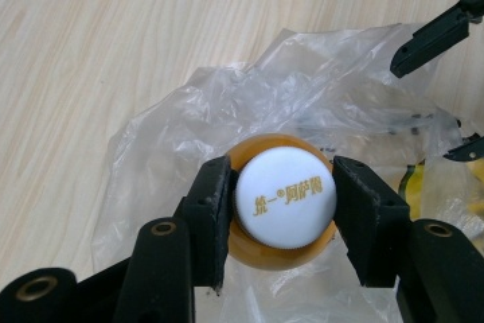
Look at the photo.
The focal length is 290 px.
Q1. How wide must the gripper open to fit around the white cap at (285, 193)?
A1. 3.2 centimeters

